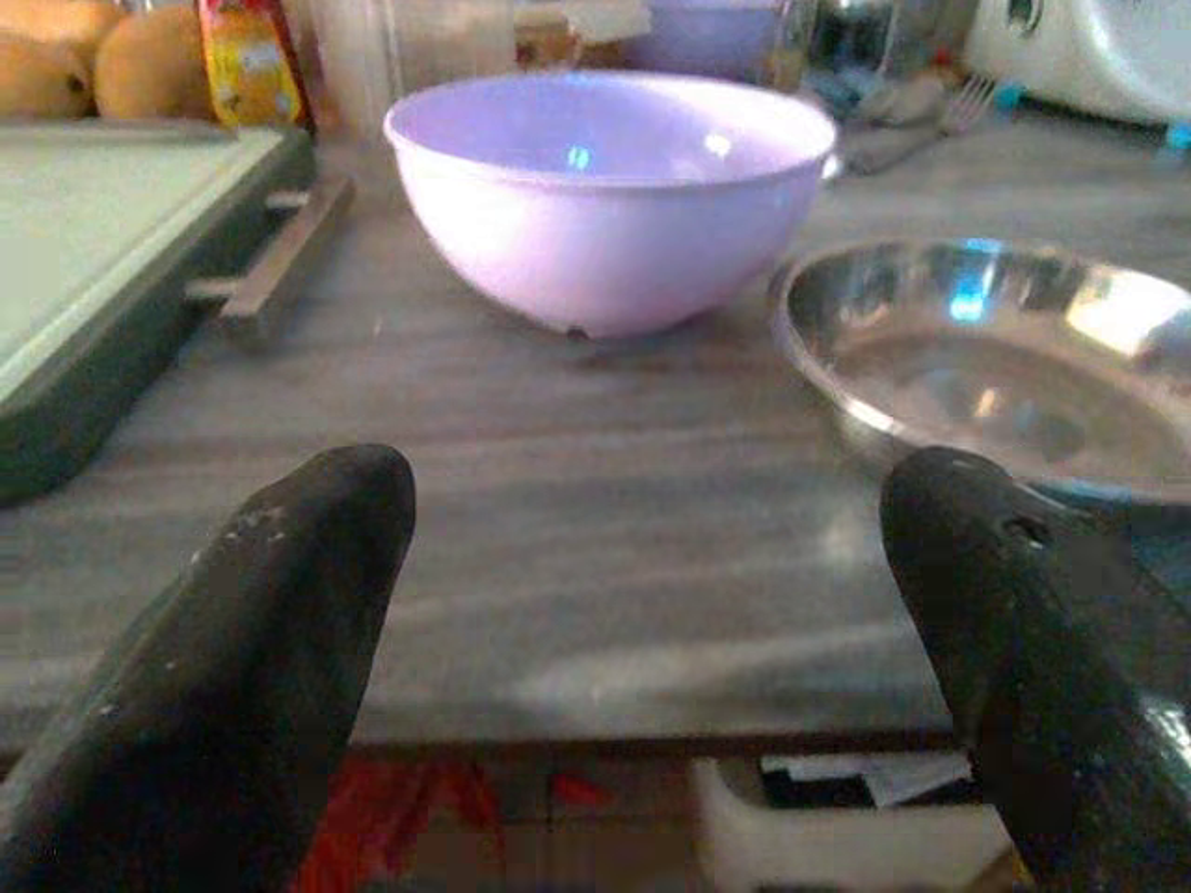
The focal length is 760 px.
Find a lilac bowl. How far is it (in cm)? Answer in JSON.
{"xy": [609, 203], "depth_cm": 19.6}
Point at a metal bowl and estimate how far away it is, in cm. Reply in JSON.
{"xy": [1039, 361], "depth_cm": 24.1}
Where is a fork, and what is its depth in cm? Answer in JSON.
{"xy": [970, 103], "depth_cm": 53.7}
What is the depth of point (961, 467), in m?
0.094
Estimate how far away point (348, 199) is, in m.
0.346
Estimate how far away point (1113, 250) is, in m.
0.335
